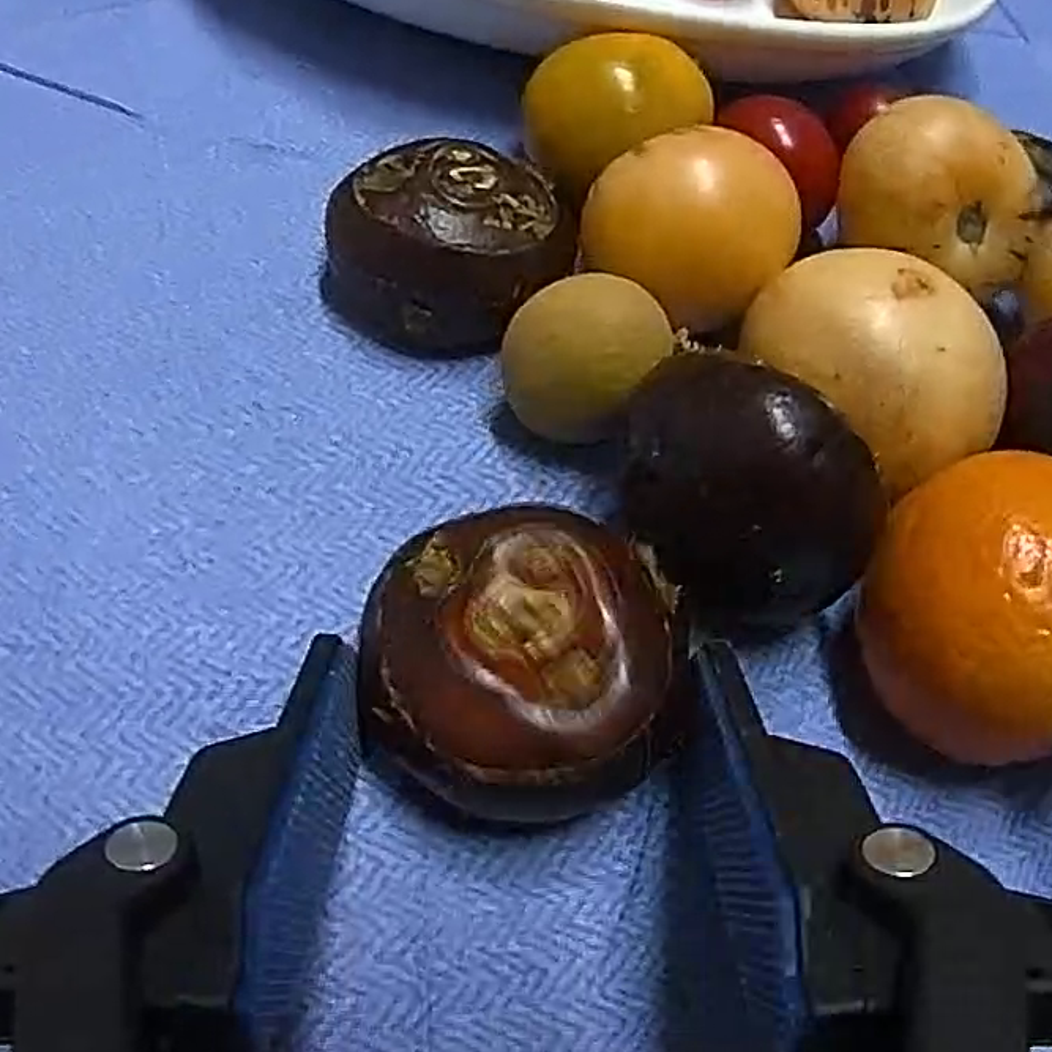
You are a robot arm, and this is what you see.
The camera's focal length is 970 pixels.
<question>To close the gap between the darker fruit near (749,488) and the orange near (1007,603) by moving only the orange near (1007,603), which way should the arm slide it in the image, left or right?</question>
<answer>Left.</answer>
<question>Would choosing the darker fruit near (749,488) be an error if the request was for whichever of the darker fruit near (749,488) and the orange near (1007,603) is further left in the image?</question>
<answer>No.</answer>
